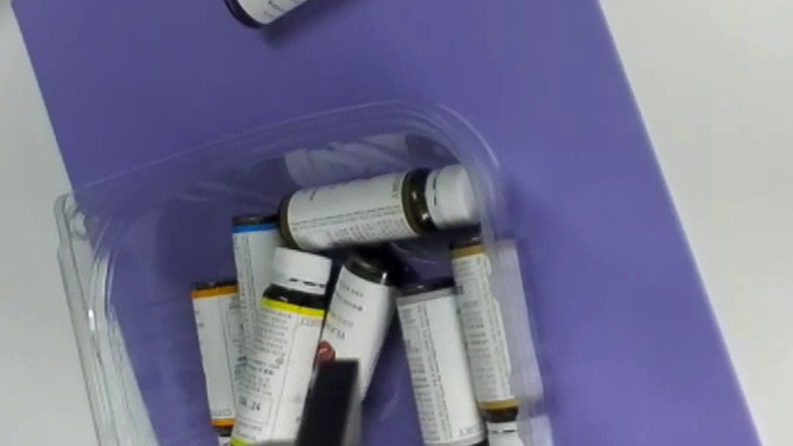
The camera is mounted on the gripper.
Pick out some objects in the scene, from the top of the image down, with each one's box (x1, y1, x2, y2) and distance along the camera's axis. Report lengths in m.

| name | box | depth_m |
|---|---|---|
| small white-capped bottle | [278, 165, 478, 252] | 0.299 |
| small white-capped bottle | [317, 251, 400, 400] | 0.315 |

